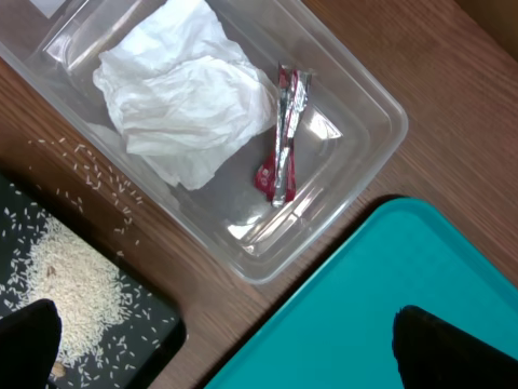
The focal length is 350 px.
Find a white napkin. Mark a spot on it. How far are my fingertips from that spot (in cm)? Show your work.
Where the fingertips would meet: pixel (226, 320), depth ≈ 9.5 cm
White napkin: pixel (190, 97), depth ≈ 32.8 cm
Forward = object depth − fingertip depth = 32.8 − 9.5 = 23.3 cm
Right of the fingertips ≈ -3.6 cm
Down from the fingertips ≈ -12.6 cm
Distance = √(forward² + right² + down²) = √(23.3² + (-3.6)² + (-12.6)²) = 26.7 cm
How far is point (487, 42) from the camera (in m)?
0.382
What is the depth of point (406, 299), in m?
0.387
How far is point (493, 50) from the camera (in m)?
0.383
